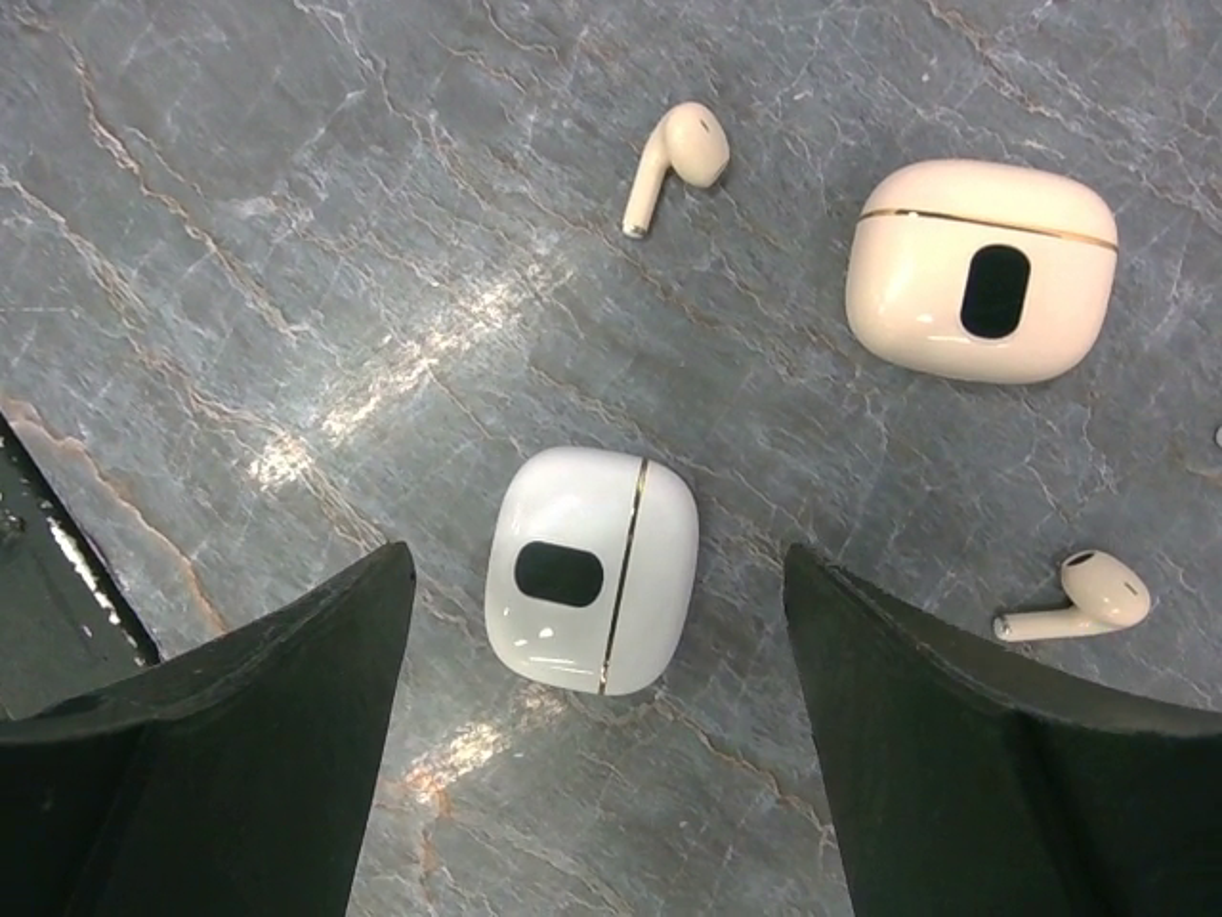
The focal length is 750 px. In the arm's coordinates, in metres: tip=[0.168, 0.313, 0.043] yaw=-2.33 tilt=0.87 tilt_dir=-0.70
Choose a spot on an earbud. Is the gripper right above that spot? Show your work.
Earbud: at (690, 144)
Where the gripper would land: (600, 559)
Error right in the picture ≈ 0.019 m
Error up in the picture ≈ 0.090 m
Picture right, in the arm's axes = (cos(yaw), sin(yaw)) = (cos(-2.33), sin(-2.33)) = (-0.688, -0.725)
Picture up, in the arm's axes = (-sin(yaw), cos(yaw)) = (0.725, -0.688)
Move = error right × picture right + error up × picture up = 0.019 × (-0.688, -0.725) + 0.090 × (0.725, -0.688) = (0.052, -0.076) m
Target = tip + move = (0.168, 0.313) + (0.052, -0.076) = (0.220, 0.237) m
Length of the move = √(0.052² + (-0.076)²) = 0.092 m
Lined up (within 0.02 m)? 0.092 ≥ 0.02, so no
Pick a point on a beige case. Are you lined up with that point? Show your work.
Beige case: at (948, 230)
Where the gripper would land: (600, 559)
Error right in the picture ≈ 0.071 m
Error up in the picture ≈ 0.067 m
Picture right, in the arm's axes = (cos(yaw), sin(yaw)) = (cos(-2.33), sin(-2.33)) = (-0.688, -0.725)
Picture up, in the arm's axes = (-sin(yaw), cos(yaw)) = (0.725, -0.688)
Move = error right × picture right + error up × picture up = 0.071 × (-0.688, -0.725) + 0.067 × (0.725, -0.688) = (0.000, -0.098) m
Target = tip + move = (0.168, 0.313) + (0.000, -0.098) = (0.168, 0.215) m
Length of the move = √(0.000² + (-0.098)²) = 0.098 m
Lined up (within 0.02 m)? 0.098 ≥ 0.02, so no
